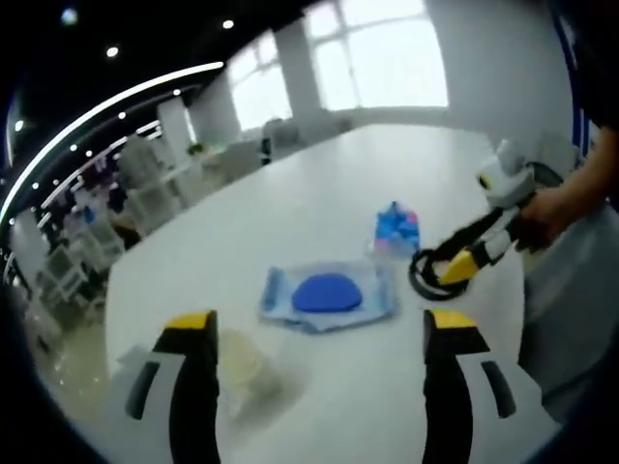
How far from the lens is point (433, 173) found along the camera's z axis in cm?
63.7

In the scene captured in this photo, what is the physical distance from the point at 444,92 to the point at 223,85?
4391 millimetres

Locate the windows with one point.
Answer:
(383,58)

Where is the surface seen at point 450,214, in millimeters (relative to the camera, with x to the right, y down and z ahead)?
(327, -32, 430)

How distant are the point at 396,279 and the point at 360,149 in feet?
2.996

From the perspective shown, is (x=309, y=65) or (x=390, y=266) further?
(x=309, y=65)

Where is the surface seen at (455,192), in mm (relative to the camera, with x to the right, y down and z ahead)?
(407, -101, 505)

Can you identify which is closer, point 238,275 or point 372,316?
point 372,316

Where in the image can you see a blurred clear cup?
[247, 372]

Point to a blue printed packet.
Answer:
(397,230)

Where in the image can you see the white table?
(368, 164)

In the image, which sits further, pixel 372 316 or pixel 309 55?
pixel 309 55

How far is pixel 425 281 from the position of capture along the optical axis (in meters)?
0.293

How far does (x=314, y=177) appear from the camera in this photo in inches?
31.69

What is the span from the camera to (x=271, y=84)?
2.891 m

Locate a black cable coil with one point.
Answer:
(415, 275)

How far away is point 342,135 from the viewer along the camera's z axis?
1533 mm

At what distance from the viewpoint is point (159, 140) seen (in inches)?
145.88

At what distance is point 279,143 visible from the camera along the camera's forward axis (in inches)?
88.10

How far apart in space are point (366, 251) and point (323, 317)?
16.5 centimetres

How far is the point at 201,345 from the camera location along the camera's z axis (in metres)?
0.065

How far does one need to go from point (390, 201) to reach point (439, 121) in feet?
6.569
